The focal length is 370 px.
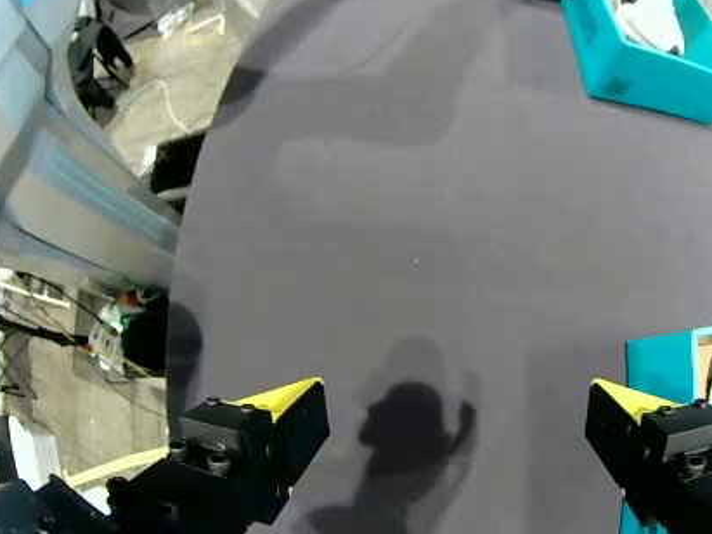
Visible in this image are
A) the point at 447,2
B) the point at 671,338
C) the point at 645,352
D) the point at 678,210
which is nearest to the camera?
the point at 671,338

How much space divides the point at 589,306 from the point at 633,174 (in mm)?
233

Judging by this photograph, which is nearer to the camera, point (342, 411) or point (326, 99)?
point (342, 411)

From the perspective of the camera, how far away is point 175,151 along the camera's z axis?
1.087m

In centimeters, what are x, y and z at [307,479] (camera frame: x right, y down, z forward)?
(-7.9, 26.7, 41.2)

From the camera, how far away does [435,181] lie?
47.5 cm

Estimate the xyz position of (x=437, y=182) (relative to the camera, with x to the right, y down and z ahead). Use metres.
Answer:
(0.107, -0.114, 0.474)

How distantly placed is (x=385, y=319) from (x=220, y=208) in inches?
11.60

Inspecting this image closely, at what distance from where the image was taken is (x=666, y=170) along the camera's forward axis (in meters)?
0.416

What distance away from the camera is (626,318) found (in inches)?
15.13

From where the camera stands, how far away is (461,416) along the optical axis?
1.309ft

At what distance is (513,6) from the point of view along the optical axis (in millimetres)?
546

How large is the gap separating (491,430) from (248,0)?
1192 mm

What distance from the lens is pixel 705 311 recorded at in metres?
0.355

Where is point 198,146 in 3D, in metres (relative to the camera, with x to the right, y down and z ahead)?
(-0.539, -0.373, 1.077)

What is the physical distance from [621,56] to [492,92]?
0.705ft

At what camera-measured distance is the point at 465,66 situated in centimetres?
51.8

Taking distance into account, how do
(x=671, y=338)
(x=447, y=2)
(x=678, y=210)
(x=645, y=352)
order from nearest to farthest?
1. (x=671, y=338)
2. (x=645, y=352)
3. (x=678, y=210)
4. (x=447, y=2)

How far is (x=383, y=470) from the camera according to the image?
1.311ft

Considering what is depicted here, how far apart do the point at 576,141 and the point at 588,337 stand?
298 mm

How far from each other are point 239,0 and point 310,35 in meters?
0.505

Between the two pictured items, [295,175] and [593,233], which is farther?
[295,175]

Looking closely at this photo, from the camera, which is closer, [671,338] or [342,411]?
[671,338]
